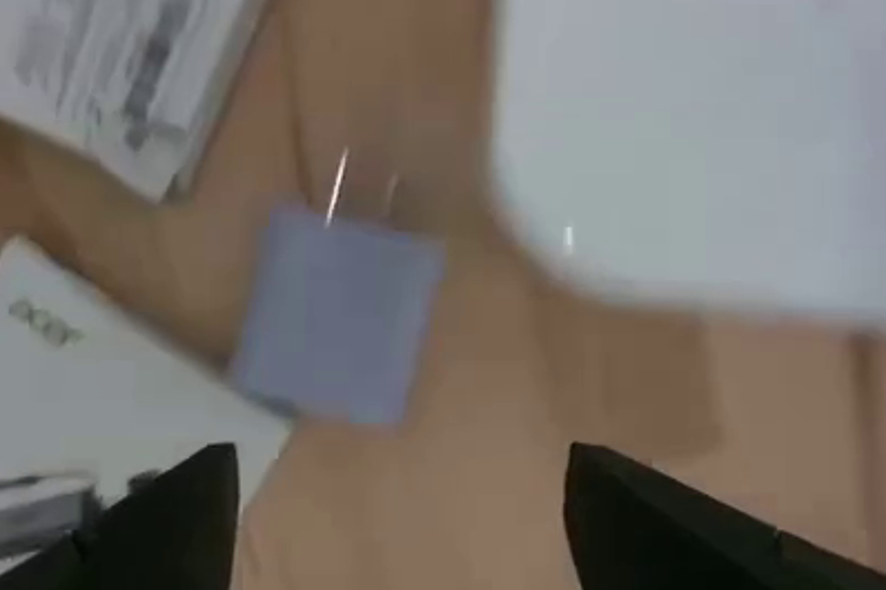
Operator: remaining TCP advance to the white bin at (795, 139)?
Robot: Looks like 9.0 cm.
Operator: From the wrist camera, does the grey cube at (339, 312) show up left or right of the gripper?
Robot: Left, I think.
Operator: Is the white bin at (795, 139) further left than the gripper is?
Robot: no
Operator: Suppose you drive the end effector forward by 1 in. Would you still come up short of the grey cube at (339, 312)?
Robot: yes
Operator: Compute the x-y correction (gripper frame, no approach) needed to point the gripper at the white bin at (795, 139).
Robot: Move 10.0 cm right and 4.5 cm up.
